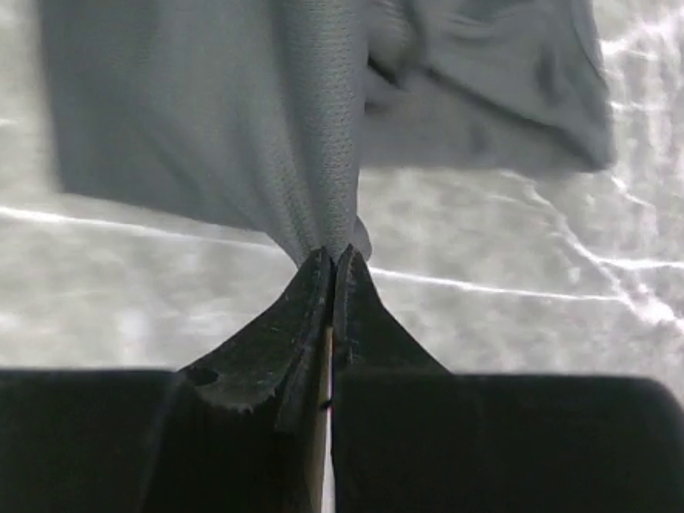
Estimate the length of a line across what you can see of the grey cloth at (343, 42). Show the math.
True span ≈ 23.6 cm
Opposite edges: (42, 42), (595, 42)
Span in pixels = 595 − 42 = 553 px
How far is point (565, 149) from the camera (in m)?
0.28
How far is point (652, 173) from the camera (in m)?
0.30
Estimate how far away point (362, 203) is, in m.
0.28
